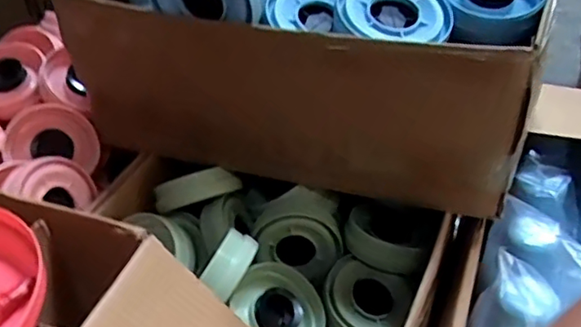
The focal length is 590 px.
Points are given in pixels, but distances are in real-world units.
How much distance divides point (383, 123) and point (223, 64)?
0.21 m

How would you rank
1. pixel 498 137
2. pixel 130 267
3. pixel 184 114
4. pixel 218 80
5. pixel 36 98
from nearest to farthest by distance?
1. pixel 130 267
2. pixel 498 137
3. pixel 218 80
4. pixel 184 114
5. pixel 36 98

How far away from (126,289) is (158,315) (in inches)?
1.48

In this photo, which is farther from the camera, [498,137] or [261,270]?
[261,270]

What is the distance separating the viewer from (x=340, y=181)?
787 mm

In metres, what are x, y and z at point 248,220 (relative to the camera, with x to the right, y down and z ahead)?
(-0.064, 0.088, 0.907)

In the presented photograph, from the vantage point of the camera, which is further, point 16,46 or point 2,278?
point 16,46

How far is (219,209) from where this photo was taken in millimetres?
854

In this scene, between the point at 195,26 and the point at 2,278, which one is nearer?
the point at 2,278

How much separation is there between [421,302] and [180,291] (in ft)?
0.94

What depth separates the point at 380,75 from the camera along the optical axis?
0.64 metres

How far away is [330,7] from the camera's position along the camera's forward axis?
733 mm

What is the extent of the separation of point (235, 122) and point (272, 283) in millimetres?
219

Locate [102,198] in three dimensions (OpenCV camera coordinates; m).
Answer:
(-0.270, 0.051, 0.860)

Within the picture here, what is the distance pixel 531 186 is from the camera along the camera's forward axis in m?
0.91

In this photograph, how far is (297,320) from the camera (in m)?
0.71

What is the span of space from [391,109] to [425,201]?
0.516 feet

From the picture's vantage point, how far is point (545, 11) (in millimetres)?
659

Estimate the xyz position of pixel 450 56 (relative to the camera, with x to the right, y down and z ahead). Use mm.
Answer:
(165, -110, 607)

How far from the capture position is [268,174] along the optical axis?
84.4 centimetres

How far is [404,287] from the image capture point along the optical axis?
79.8 cm

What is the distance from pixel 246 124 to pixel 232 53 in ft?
0.37

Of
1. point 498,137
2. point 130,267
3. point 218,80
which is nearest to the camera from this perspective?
point 130,267
